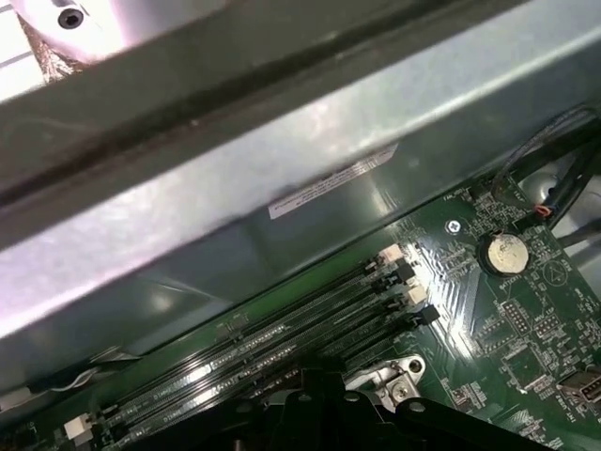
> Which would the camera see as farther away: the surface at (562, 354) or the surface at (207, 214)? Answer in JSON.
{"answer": "surface at (562, 354)"}
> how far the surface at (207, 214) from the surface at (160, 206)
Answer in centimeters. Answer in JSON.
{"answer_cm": 0.4}
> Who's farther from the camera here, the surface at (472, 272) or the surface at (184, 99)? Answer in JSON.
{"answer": "surface at (472, 272)"}
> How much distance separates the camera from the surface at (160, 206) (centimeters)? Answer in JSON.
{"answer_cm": 3.1}
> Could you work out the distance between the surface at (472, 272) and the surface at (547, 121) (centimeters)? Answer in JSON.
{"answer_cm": 7.5}
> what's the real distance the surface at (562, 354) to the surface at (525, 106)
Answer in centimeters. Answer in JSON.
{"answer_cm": 12.9}
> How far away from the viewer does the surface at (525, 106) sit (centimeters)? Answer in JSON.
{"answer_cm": 11.1}
